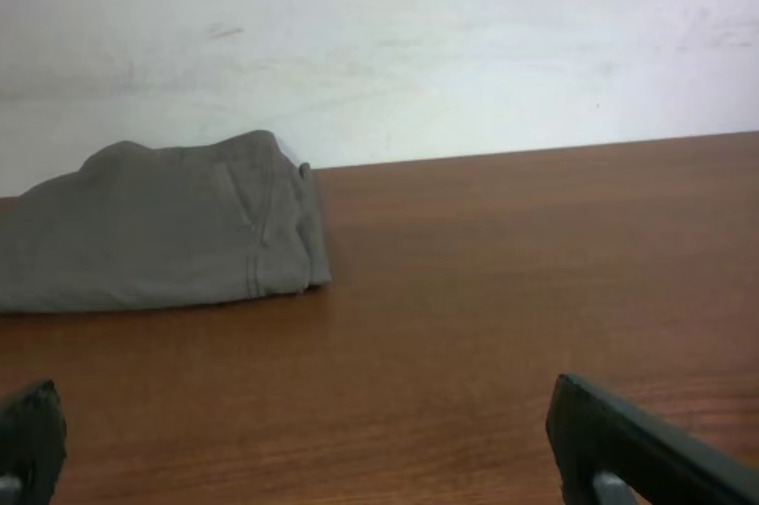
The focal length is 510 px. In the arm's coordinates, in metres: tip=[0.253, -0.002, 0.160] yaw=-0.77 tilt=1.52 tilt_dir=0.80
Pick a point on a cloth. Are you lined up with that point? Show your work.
Cloth: at (172, 226)
Spot straight below the gripper: below the image
Gap right in the image ≈ -0.132 m
Gap up in the image ≈ 0.336 m
Image right, in the arm's axes = (cos(yaw), sin(yaw)) = (cos(-0.77), sin(-0.77)) = (0.718, -0.696)
Image up, in the arm's axes = (-sin(yaw), cos(yaw)) = (0.696, 0.718)
Move = gap right × image right + gap up × image up = -0.132 × (0.718, -0.696) + 0.336 × (0.696, 0.718) = (0.139, 0.333) m
Goal = tip + move = (0.253, -0.002) + (0.139, 0.333) = (0.392, 0.331) m
Length of the move = √(0.139² + 0.333²) = 0.361 m
Lined up (within 0.02 m)? 0.361 ≥ 0.02, so no
